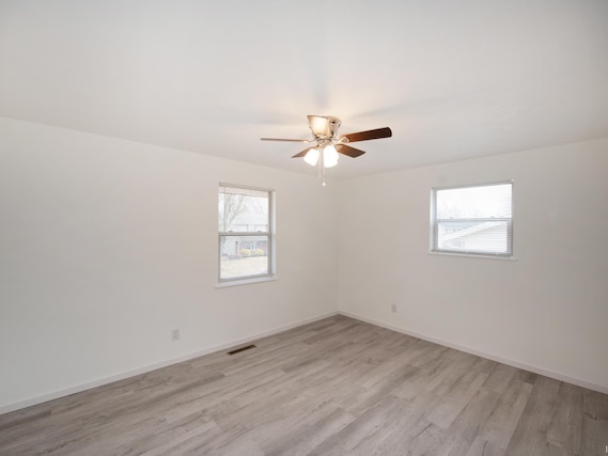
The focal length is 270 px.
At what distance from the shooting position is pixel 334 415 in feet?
7.45

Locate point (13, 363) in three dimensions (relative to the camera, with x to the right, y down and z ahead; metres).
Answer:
(-2.40, 1.12, 2.13)

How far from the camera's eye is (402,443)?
6.59 feet

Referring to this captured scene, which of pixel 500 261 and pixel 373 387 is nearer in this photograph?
pixel 373 387

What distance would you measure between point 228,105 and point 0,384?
288 cm

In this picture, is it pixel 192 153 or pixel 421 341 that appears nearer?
pixel 192 153

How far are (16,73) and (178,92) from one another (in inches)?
34.5

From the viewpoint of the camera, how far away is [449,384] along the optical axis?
279 centimetres

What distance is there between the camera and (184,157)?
3.07 metres

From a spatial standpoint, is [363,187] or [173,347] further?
[363,187]

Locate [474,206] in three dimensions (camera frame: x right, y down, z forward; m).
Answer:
(2.14, -0.27, 3.57)

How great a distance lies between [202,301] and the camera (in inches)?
128

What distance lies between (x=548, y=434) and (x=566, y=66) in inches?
100.0

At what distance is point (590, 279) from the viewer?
2812 millimetres

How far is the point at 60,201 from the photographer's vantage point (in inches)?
91.3

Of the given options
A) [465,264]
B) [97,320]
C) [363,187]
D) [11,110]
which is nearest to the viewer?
[11,110]

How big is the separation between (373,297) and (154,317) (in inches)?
125

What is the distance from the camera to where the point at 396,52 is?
1405mm

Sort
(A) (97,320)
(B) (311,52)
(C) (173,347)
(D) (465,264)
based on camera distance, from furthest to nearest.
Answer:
(D) (465,264), (C) (173,347), (A) (97,320), (B) (311,52)

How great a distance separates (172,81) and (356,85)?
1127 millimetres

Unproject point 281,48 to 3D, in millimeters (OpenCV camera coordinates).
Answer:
(-116, -891, 1352)

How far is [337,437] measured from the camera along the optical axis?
6.69 ft

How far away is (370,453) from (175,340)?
2.23m
